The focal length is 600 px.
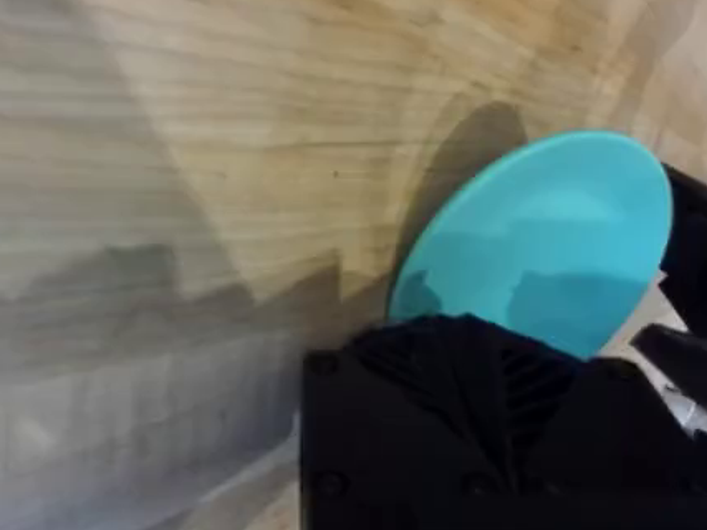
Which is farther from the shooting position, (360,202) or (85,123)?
(360,202)

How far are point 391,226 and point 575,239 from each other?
7.7cm

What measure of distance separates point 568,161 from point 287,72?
115mm

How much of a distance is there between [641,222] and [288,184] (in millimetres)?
146

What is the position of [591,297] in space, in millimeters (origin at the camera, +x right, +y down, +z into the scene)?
(88, 12, 236)

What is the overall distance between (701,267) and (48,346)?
12.15 inches

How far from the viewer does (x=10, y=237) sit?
90mm

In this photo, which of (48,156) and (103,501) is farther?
(103,501)

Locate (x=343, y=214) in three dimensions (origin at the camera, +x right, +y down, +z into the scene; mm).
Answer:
(-3, -13, 162)

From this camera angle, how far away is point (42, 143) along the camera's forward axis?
3.53 inches

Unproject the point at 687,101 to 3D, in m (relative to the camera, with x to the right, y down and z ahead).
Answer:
(0.237, -0.116, 0.466)

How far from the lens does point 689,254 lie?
0.312 m

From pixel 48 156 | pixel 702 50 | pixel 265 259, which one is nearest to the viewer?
pixel 48 156

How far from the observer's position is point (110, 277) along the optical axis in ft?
0.352

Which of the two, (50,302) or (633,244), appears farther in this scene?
(633,244)

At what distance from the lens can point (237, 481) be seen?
0.526 feet

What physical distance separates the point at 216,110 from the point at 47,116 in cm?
3.4

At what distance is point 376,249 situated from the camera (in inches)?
7.30

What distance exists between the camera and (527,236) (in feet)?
0.714

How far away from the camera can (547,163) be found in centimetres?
20.4

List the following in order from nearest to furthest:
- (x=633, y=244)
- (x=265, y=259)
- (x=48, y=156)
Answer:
(x=48, y=156), (x=265, y=259), (x=633, y=244)

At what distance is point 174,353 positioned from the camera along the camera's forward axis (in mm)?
127

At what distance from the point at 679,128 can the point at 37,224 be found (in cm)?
48.7
